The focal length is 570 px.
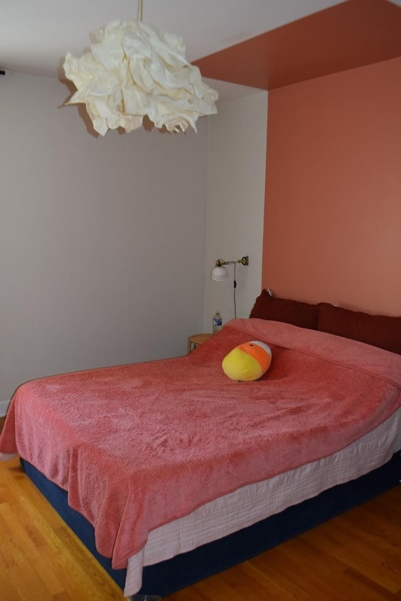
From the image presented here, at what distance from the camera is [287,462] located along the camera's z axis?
99.0 inches

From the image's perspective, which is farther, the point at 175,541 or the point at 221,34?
the point at 221,34

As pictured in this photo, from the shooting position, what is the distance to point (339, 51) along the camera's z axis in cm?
323

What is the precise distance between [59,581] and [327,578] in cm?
113

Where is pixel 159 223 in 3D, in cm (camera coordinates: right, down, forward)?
(-34, -65, 473)

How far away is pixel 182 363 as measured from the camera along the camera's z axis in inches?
148

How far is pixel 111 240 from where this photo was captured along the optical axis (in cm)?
450

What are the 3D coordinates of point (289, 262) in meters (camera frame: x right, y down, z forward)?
(0.66, -0.28, 4.19)

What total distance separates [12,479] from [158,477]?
1.42m

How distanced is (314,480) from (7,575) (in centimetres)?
141

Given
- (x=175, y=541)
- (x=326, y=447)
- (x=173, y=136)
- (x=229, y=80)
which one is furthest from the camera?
(x=173, y=136)

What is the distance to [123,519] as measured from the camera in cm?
209

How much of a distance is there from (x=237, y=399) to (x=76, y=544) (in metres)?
1.07

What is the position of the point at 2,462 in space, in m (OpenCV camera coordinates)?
(-1.19, 0.98, 3.42)

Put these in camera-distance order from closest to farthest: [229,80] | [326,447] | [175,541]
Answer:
[175,541] < [326,447] < [229,80]

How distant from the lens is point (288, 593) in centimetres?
233

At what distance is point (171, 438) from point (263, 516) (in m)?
0.52

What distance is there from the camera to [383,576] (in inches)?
96.0

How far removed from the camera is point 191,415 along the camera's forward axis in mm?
2816

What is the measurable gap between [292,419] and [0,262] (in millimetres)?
2406

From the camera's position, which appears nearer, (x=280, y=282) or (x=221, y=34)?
(x=221, y=34)

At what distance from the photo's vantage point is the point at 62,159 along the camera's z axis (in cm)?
418

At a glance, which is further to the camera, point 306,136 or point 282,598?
point 306,136
